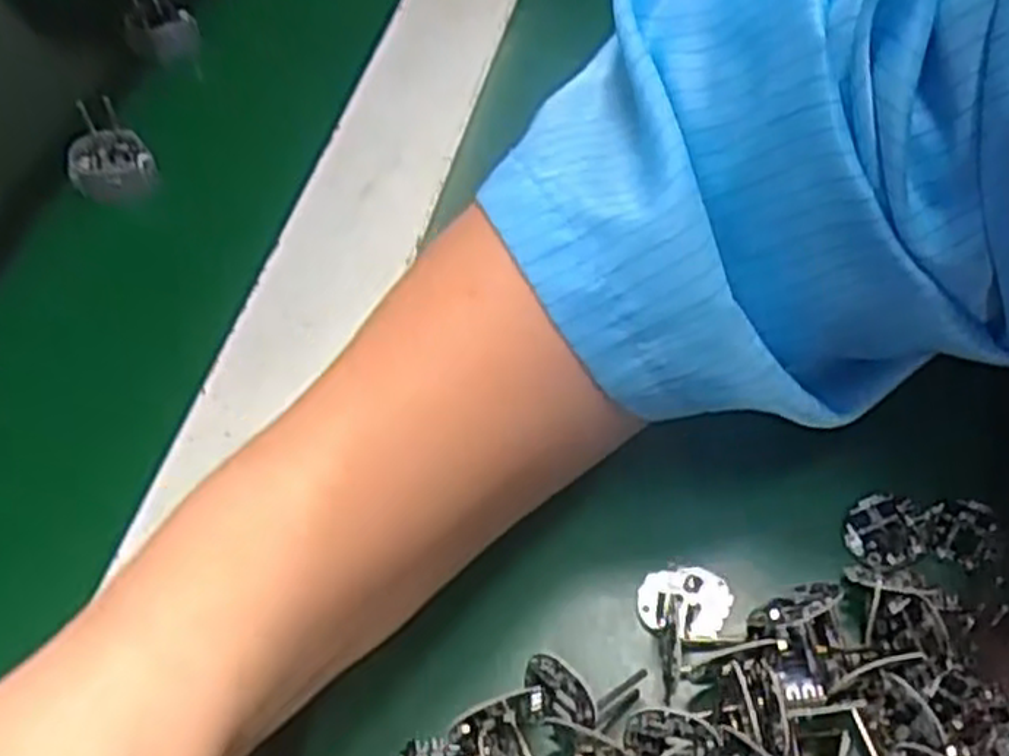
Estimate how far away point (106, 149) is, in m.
0.364
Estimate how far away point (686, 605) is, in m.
0.259
